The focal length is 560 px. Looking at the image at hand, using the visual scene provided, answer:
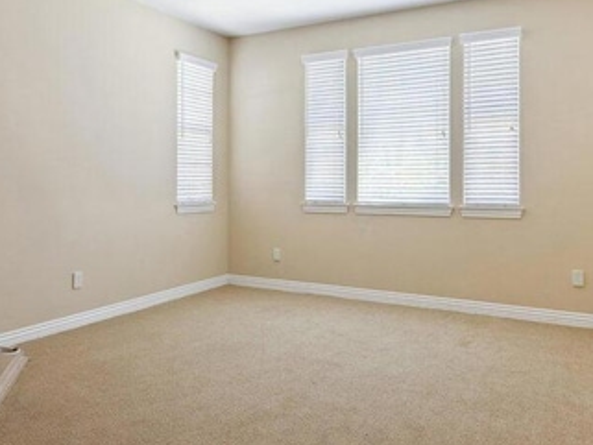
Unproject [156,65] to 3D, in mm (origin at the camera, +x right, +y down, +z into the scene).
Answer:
(-1309, -1469, 5123)

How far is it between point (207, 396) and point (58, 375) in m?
0.97

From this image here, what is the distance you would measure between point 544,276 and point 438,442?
259 centimetres

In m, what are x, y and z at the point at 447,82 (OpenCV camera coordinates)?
(1.35, -1.26, 4.98)

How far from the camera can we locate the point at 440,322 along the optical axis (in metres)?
4.69

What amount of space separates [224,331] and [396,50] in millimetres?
2984

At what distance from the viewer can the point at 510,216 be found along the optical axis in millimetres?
4798

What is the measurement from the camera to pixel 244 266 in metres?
6.20

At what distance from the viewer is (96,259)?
15.3 feet

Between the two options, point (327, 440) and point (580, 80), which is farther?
point (580, 80)

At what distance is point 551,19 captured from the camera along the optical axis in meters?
4.52

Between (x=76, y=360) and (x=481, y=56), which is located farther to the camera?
(x=481, y=56)

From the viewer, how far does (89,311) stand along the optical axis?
15.1ft

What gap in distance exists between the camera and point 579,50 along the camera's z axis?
14.6 ft

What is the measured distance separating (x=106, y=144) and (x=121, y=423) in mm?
2625

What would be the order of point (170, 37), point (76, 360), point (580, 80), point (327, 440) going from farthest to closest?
point (170, 37), point (580, 80), point (76, 360), point (327, 440)

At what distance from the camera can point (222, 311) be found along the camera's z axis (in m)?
5.04

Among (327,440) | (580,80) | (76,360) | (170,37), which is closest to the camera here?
(327,440)

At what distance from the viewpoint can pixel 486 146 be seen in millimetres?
4851

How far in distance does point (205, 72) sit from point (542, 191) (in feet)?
11.2

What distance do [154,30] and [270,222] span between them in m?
2.26

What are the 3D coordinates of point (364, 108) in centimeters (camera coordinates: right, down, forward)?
(66, -112, 542)

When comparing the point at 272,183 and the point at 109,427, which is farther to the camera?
the point at 272,183
